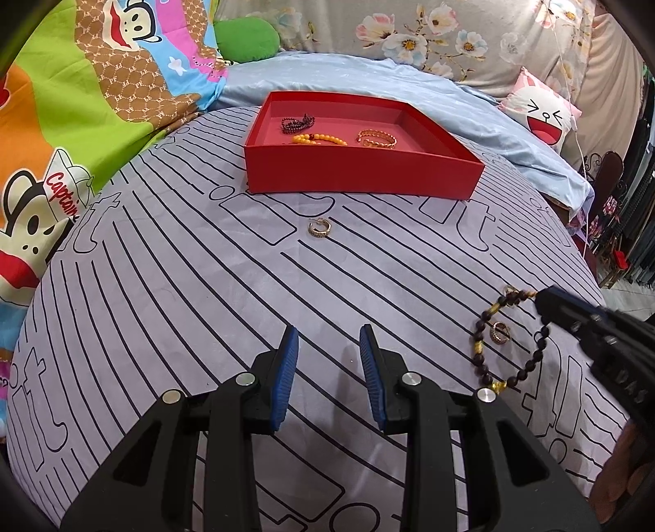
Prompt: How much distance separates the camera from the light blue blanket at 369,77? In cm, please. Leave out the unit.
Response: 59.4

Prompt: Checking: how far is the point at 427,278 from my camera right now? In cm, please. Leave out the unit.
Response: 18.0

Prompt: How far away from the viewer does the red tray at 360,175 sit? In cm, please. Leave out the unit.
Response: 21.8

Prompt: From the camera's point of view, which is nearer: the point at 391,136 or the point at 318,170?
Response: point at 318,170

Prompt: Between the point at 183,293 and the point at 258,122, how much farther out is the latter? In cm, please. Leave out the unit.
Response: 8.8

Prompt: Of the point at 138,233 and the point at 507,217, which is a longer way from the camera?
Response: point at 507,217

